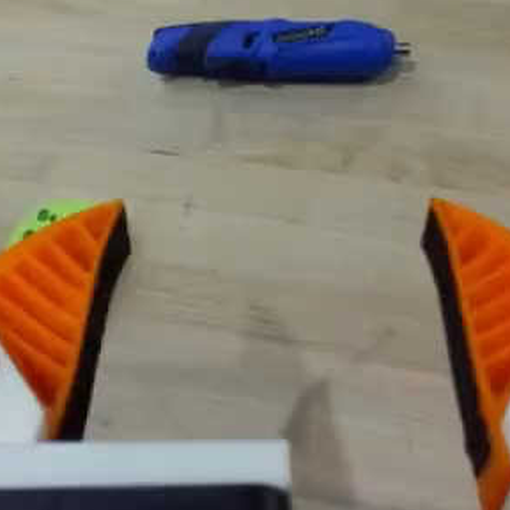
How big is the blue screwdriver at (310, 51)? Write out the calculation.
Physical size ≈ 21.5 cm
Edge pixels: (149, 51), (408, 51)
Size in pixels = 408 - 149 = 259 px
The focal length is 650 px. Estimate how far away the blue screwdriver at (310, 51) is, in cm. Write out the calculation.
Distance = focal length * physical size / size in pixels = 650 * 21.5 / 259 = 54.0 cm
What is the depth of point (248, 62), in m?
0.51
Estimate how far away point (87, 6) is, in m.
0.63
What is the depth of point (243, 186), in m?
0.54
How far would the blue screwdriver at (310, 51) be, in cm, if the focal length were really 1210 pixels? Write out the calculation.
Distance = focal length * physical size / size in pixels = 1210 * 21.5 / 259 = 100.4 cm
